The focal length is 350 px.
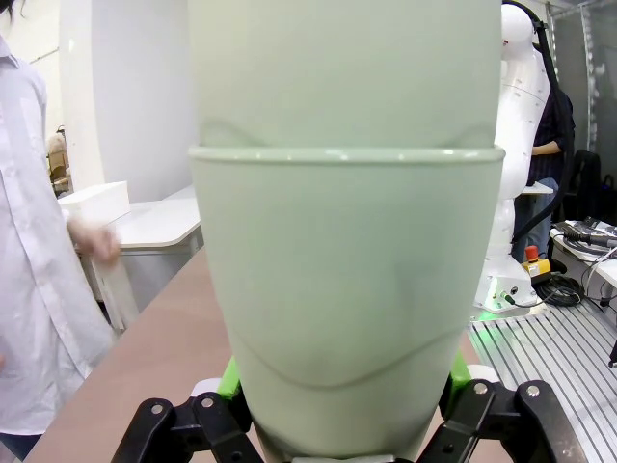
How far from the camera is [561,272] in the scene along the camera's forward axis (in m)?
0.885

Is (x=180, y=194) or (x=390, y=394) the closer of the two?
(x=390, y=394)

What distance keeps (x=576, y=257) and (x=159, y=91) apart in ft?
8.484

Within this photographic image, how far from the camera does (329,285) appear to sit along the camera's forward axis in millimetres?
67

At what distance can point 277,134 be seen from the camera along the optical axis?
0.060 meters

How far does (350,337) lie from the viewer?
7.1 centimetres

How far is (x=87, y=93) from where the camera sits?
153.6 centimetres

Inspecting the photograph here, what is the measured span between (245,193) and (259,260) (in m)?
0.014

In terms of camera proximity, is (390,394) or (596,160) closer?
(390,394)

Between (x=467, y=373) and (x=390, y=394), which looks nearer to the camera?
(x=390, y=394)

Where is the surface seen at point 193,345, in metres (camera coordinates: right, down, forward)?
(-0.192, 0.179, 0.539)

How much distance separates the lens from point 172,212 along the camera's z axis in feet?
4.623

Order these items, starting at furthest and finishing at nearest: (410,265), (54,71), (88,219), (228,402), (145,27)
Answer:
1. (54,71)
2. (145,27)
3. (88,219)
4. (228,402)
5. (410,265)

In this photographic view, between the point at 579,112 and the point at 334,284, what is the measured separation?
4.234 m

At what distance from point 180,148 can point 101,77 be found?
40.03 inches

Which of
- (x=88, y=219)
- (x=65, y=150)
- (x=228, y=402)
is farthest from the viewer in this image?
(x=65, y=150)

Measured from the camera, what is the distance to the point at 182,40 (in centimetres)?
250.5

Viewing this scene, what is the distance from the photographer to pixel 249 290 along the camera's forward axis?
7.4 cm

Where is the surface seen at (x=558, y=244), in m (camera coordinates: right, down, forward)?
(0.807, 0.022, 0.933)

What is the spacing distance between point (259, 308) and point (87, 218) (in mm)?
1428

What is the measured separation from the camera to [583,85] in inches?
105.07

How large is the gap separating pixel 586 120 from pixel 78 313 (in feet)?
13.955

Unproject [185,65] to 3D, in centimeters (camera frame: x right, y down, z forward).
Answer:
(-105.1, -146.2, 259.2)
